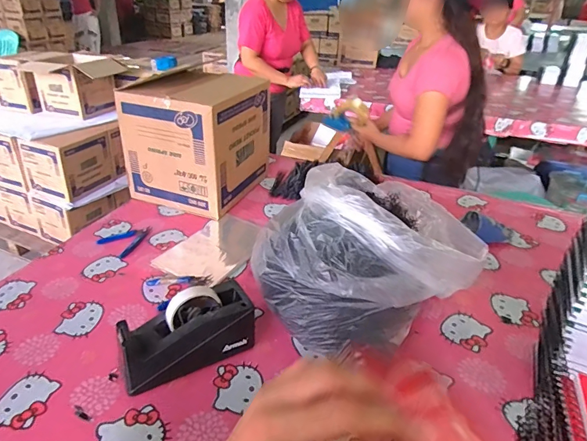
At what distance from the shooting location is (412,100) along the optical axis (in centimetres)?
132.1

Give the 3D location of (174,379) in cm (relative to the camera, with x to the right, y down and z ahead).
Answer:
(-17.9, 23.4, 60.2)

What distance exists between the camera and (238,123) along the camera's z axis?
3.256 ft

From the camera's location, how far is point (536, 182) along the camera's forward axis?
238.1 cm

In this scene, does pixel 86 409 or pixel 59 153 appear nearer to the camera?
pixel 86 409

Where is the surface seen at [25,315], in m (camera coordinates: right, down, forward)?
(-0.491, 0.173, 0.714)

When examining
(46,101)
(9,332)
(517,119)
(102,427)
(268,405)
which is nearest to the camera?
(268,405)

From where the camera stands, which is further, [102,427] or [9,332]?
[9,332]

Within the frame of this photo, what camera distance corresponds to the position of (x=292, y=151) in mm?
2805

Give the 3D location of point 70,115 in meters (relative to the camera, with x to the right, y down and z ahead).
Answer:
(-1.392, -0.654, 2.382)

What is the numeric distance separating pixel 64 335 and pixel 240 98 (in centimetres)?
64.1

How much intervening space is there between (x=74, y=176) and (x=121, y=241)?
143.5cm

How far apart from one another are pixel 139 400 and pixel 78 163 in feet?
6.077

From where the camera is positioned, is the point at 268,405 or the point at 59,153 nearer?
the point at 268,405

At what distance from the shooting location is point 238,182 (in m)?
1.072

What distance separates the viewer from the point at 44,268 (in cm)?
83.9

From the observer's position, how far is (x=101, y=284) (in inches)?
31.17

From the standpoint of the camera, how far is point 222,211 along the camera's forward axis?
1038mm

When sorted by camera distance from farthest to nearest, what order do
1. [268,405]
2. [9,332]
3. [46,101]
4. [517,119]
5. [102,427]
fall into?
1. [46,101]
2. [517,119]
3. [9,332]
4. [102,427]
5. [268,405]

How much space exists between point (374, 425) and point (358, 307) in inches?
17.87

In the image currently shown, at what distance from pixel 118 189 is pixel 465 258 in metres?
2.152

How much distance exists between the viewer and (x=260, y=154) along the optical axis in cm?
117.6

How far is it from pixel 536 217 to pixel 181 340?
3.177 ft
